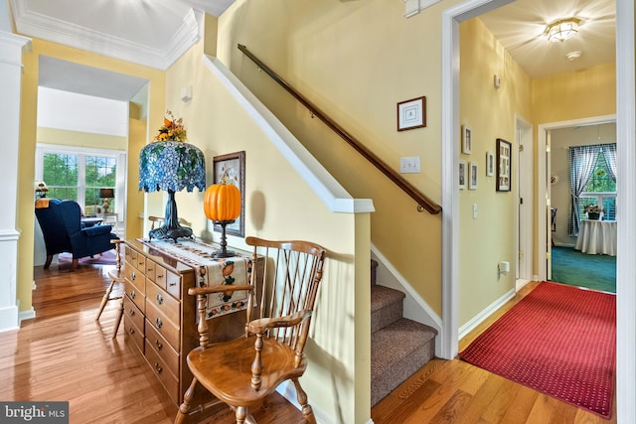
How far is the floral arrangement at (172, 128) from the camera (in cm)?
248.8
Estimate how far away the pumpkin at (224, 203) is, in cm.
189.3
